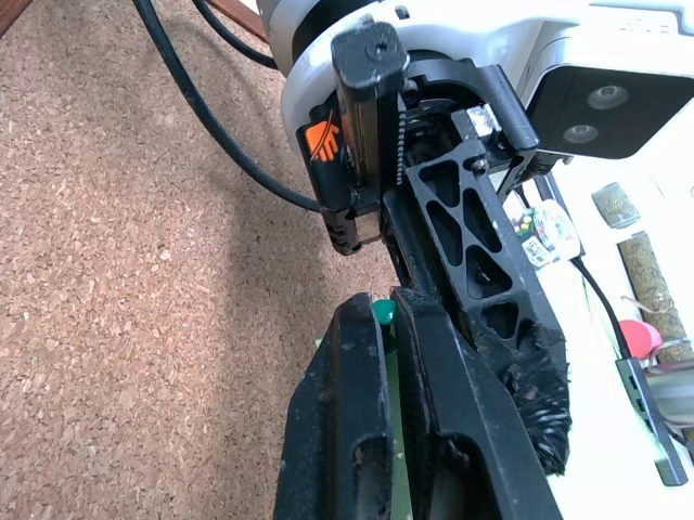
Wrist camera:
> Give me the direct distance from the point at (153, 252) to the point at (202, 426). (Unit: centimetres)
6.5
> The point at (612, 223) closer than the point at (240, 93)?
no
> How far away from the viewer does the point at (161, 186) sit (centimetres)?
17.2
